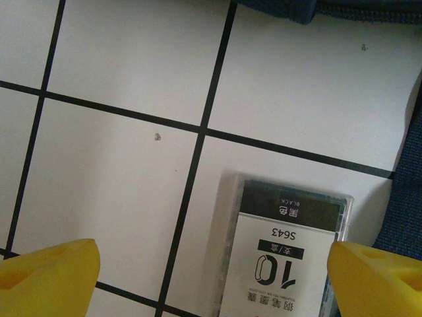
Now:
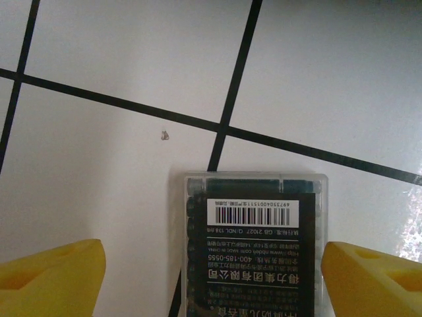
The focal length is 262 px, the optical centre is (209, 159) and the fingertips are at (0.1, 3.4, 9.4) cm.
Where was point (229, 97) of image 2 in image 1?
[207, 105]
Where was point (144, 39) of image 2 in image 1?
[138, 59]
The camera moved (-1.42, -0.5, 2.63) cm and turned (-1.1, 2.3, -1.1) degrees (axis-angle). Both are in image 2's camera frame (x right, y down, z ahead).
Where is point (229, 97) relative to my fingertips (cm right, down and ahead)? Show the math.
Match in image 1: (207, 105)
Lens distortion: small
Without the rotation = (207, 105) rotated by (1.1, -2.3, 1.1) degrees = (198, 100)
Shift in x = 198 - 229 = -31 px
Pixels from centre = 198 - 209 = -11 px
Depth = (focal length * move right - pixels from centre * move ahead) / shift = (262 * (-1.42) - (-11) * 2.63) / (-31) = (-372.04 - (-28.93)) / (-31) = -343.11 / (-31) = 11.1 cm
Right of the camera = (x - centre x) * depth / focal length = (229 - 209) * 11.1 / 262 = 0.8 cm
Down from the camera = (y - centre y) * depth / focal length = (97 - 159) * 11.1 / 262 = -2.6 cm
Offset = (right, down, depth) - fingertips = (0.8, -2.6, 11.1) - (0.1, 3.4, 9.4) = (0.7, -6.0, 1.7) cm
Is that point where the fingertips would close? no
